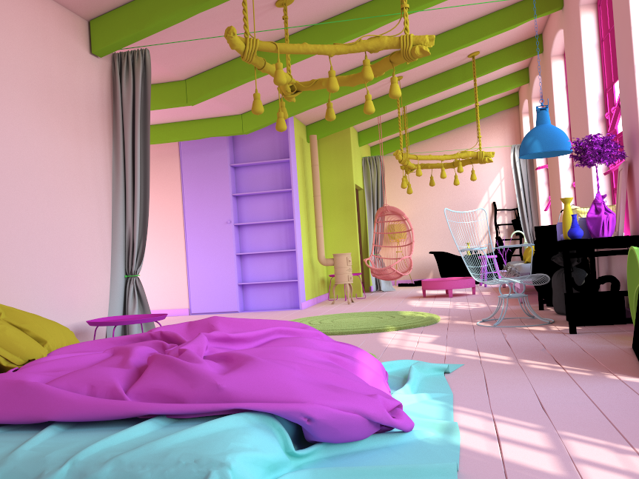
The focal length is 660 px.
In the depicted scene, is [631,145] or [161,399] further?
[631,145]

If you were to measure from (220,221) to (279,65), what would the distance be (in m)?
5.61

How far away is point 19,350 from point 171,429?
4.47 ft

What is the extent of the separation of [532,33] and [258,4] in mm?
5810

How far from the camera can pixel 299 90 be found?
6.33 metres

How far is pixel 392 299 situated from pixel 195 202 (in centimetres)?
361

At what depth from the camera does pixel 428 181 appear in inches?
595

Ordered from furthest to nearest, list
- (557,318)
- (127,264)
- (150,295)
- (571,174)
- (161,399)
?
(150,295), (571,174), (557,318), (127,264), (161,399)

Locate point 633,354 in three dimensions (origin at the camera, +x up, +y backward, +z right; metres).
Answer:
(-0.79, -4.54, 2.15)

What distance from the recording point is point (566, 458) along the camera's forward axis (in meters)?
2.49

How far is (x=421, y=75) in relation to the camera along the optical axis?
1064 centimetres

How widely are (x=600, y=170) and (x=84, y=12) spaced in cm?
575

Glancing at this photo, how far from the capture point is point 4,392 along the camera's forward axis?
2.57m

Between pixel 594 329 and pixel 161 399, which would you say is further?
pixel 594 329

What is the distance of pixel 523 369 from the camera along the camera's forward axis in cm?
429

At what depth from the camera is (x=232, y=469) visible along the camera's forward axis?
6.88 feet

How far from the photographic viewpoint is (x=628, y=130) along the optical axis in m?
5.98

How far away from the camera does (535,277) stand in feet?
26.6

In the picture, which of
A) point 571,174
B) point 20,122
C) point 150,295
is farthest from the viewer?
point 150,295

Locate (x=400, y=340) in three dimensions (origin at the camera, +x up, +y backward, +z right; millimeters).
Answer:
(-923, -6029, 745)

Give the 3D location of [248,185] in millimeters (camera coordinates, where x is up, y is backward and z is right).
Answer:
(868, -10528, -1143)

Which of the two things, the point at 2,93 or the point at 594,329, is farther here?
the point at 594,329

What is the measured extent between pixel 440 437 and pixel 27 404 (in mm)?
1712
